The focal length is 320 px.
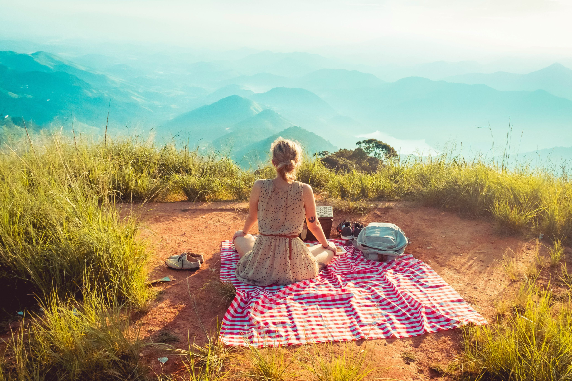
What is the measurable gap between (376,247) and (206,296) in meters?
1.92

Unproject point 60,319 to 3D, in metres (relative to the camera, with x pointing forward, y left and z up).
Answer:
(2.17, 1.51, -0.86)

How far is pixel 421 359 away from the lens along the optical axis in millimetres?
2217

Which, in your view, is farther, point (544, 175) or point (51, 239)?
point (544, 175)

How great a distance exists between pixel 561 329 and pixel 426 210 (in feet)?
11.2

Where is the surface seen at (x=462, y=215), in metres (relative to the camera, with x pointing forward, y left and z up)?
(4.96, -2.70, -0.38)

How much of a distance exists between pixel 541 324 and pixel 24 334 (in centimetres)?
346

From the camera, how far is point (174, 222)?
471 centimetres

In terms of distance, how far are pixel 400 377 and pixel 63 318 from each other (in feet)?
6.96

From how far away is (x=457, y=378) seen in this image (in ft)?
6.66

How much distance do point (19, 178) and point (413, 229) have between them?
478 cm

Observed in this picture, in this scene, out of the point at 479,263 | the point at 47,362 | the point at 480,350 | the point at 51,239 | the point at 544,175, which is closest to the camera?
the point at 47,362

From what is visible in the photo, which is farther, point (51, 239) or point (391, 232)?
point (391, 232)

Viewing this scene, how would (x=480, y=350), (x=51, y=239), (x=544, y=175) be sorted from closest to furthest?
(x=480, y=350)
(x=51, y=239)
(x=544, y=175)

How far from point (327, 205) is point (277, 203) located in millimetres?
2138

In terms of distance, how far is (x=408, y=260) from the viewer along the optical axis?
361 cm

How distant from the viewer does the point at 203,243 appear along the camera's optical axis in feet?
13.6

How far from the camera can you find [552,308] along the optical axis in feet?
8.92

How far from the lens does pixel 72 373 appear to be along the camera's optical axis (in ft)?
5.89

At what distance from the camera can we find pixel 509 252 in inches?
151

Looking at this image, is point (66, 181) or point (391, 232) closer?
point (66, 181)

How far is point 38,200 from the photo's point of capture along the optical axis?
2832 mm

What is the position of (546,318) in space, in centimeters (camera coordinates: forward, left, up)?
(207, -166, -82)
